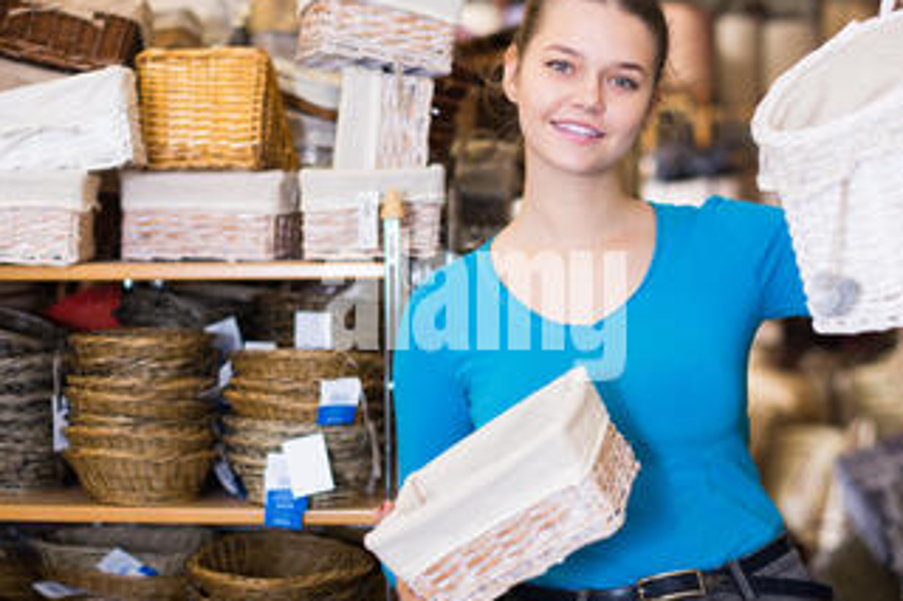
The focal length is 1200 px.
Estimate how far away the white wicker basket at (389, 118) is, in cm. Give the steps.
Edge pixels: (381, 70), (381, 170)
True span ≈ 21.1 cm
Apparent span = 170 - 70 = 100 px
Distance from the camera = focal length · true span / apparent span = 1200 · 21.1 / 100 = 253.2 cm
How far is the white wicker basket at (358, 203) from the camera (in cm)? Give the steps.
Edge pixels: (299, 211), (443, 207)
True span ≈ 29.6 cm
Apparent span = √((443 - 299)² + (211 - 207)²) = 144 px
Distance from the camera = focal length · true span / apparent span = 1200 · 29.6 / 144 = 246.7 cm
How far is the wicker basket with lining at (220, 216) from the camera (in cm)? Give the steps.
Edge pixels: (121, 218), (299, 216)
True span ≈ 37.3 cm
Apparent span = √((299 - 121)² + (218 - 216)²) = 178 px
Distance from the camera = focal length · true span / apparent span = 1200 · 37.3 / 178 = 251.5 cm
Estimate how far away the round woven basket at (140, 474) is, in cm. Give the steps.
Edge pixels: (66, 457), (214, 460)
True span ≈ 30.2 cm
Apparent span = √((214 - 66)² + (460 - 457)²) = 148 px
Distance from the camera = focal length · true span / apparent span = 1200 · 30.2 / 148 = 244.9 cm
